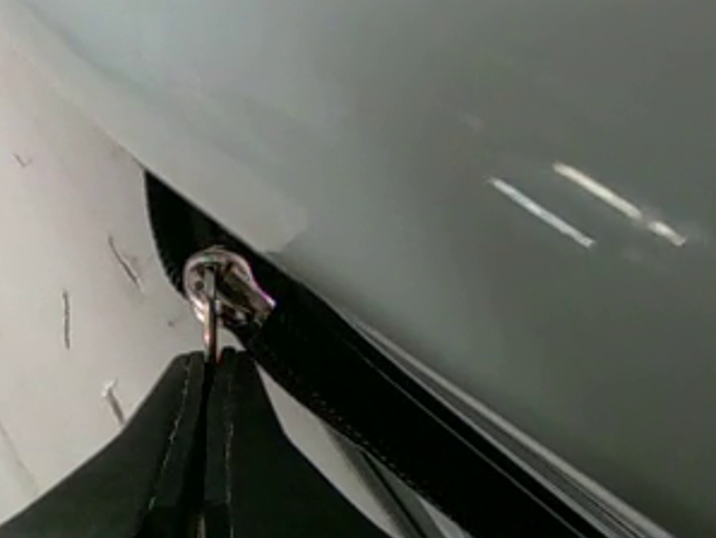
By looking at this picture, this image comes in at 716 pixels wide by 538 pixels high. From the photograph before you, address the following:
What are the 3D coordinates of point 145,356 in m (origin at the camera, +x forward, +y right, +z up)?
(0.288, -0.066, -0.027)

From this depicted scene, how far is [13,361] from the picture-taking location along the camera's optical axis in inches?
11.79

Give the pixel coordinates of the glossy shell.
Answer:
(558, 25)

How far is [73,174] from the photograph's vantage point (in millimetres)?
304

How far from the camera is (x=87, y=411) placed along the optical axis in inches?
11.41

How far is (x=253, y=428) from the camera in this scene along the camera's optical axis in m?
0.11

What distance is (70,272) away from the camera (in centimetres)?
29.9

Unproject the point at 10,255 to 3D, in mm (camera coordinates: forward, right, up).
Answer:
(306, -116, 4)

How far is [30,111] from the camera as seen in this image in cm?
31.3

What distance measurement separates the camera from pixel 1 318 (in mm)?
303

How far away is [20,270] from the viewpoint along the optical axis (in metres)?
0.30
